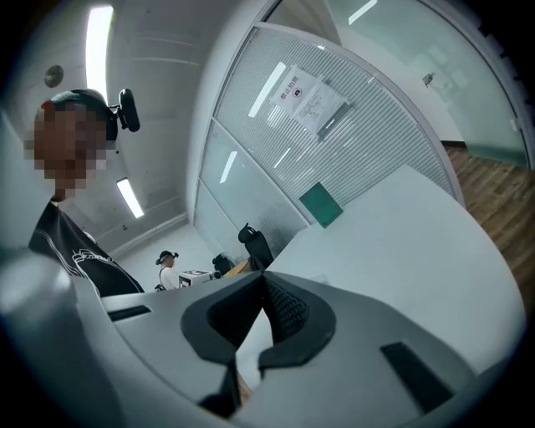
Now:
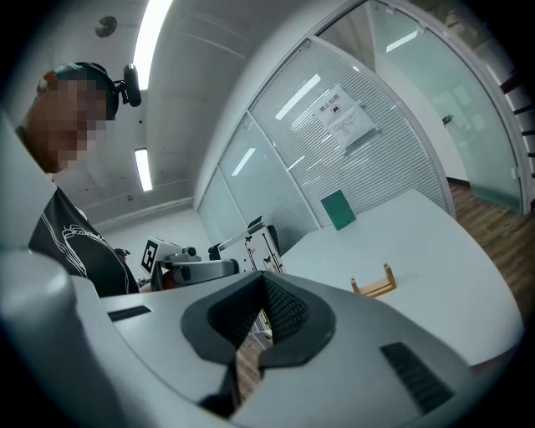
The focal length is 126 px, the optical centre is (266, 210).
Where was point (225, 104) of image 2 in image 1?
[192, 115]
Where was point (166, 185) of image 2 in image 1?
[158, 207]
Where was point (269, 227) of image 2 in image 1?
[258, 233]
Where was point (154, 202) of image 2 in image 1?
[149, 226]
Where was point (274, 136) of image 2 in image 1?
[243, 137]
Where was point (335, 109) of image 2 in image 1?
[297, 92]
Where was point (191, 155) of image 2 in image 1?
[175, 172]
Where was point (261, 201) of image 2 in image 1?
[246, 206]
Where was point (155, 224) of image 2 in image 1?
[155, 246]
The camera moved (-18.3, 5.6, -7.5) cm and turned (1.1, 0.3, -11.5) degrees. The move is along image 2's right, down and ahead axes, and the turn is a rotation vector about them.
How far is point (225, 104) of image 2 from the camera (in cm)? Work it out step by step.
In image 1: (192, 115)
Lens distortion: too large to triangulate
Depth ≈ 160.8 cm
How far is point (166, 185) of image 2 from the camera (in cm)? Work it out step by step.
In image 1: (158, 207)
Lens distortion: too large to triangulate
Depth ≈ 328.7 cm
